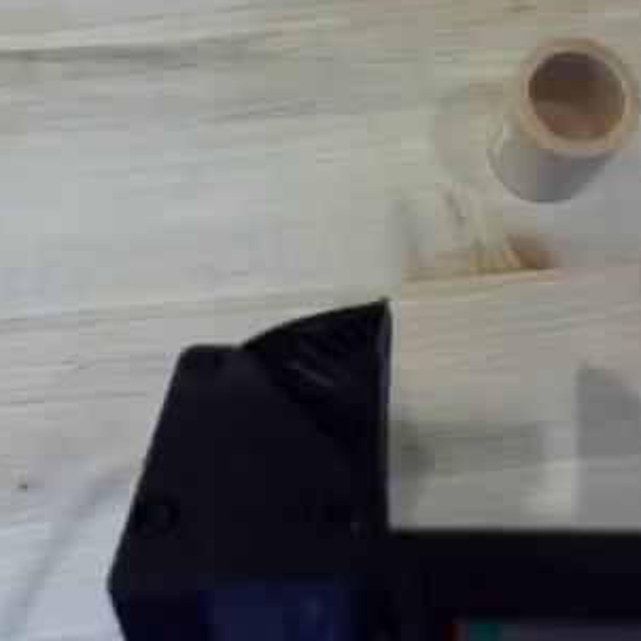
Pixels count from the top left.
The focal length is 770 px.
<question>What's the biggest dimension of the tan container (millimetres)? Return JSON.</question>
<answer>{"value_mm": 78}</answer>
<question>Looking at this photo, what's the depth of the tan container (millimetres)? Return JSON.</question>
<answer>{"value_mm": 369}</answer>
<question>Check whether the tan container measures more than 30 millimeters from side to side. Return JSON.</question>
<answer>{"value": true}</answer>
